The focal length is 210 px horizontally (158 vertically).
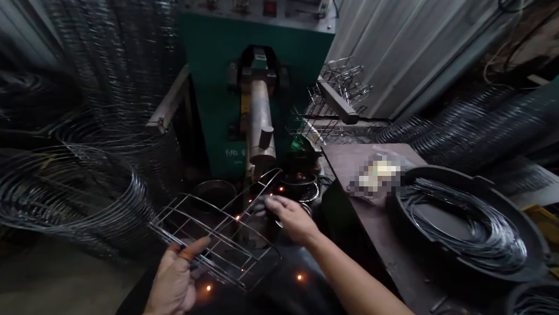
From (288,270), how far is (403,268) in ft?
0.979

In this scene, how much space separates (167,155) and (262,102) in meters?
0.504

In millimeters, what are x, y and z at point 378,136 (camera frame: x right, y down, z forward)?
(680, -194, 1396)

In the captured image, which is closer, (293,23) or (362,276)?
(362,276)

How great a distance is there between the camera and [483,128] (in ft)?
3.279

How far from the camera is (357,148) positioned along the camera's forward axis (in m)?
0.862

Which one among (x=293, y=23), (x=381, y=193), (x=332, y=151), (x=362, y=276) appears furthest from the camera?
(x=332, y=151)

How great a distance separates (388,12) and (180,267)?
1.450 m

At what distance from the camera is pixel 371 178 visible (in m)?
0.703

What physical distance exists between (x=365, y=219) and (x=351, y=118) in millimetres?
416

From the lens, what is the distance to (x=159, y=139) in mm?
629

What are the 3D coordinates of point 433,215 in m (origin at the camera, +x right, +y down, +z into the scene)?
(0.475, 0.232, 0.655)

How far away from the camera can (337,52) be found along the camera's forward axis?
3.538 feet

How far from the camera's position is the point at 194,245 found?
0.323 metres

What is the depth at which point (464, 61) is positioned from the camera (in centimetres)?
121.2

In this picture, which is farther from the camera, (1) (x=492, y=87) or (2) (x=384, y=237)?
(1) (x=492, y=87)

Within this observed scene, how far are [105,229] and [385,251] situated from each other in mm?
707

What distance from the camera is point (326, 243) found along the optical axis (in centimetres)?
35.0

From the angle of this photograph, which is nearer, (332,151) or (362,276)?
(362,276)

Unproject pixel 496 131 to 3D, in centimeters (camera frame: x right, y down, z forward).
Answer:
(109.3, -17.5, 101.5)

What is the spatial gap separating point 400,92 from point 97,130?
5.638 ft

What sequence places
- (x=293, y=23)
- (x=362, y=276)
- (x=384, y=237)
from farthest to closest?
(x=384, y=237), (x=293, y=23), (x=362, y=276)

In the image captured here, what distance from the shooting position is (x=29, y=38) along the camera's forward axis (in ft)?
2.769
